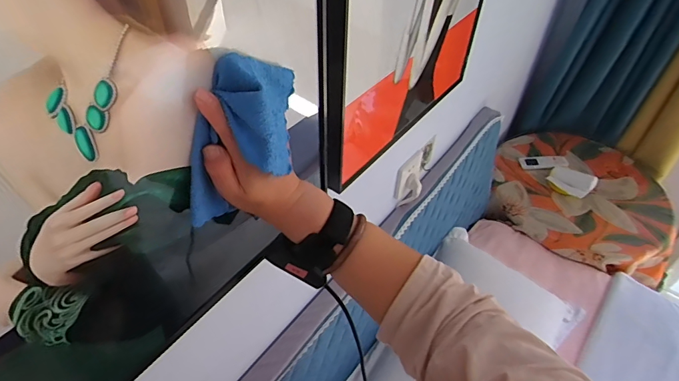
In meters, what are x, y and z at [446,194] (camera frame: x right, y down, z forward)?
(0.271, 0.011, 1.067)

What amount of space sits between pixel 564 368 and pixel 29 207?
398mm

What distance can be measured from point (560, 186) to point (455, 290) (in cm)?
118.5

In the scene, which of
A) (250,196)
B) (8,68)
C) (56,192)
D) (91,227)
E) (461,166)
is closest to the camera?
(8,68)

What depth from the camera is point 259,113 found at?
326mm

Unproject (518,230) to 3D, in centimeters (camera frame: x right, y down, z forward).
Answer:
(56.0, 12.4, 132.0)

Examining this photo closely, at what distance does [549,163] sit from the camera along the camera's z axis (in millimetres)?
1490

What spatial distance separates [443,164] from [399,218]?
24.4cm

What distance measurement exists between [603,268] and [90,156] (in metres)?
1.393

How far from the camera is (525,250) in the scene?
129.8 cm

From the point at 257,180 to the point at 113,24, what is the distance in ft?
0.556

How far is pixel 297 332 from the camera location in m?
0.742

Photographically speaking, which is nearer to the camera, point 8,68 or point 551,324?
point 8,68

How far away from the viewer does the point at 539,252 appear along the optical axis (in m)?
1.286

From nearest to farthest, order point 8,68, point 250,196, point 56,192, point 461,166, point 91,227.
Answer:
point 8,68 → point 56,192 → point 91,227 → point 250,196 → point 461,166

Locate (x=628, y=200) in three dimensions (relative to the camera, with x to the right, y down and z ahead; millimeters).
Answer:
(932, 33, 1360)

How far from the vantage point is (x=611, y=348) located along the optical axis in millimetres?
1101

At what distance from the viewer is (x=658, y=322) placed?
1100 mm

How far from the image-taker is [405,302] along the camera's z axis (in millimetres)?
409

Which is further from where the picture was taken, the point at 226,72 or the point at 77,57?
the point at 226,72

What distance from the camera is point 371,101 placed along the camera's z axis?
1.602 m

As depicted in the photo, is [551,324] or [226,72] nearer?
[226,72]

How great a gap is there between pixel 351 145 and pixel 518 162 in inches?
23.81
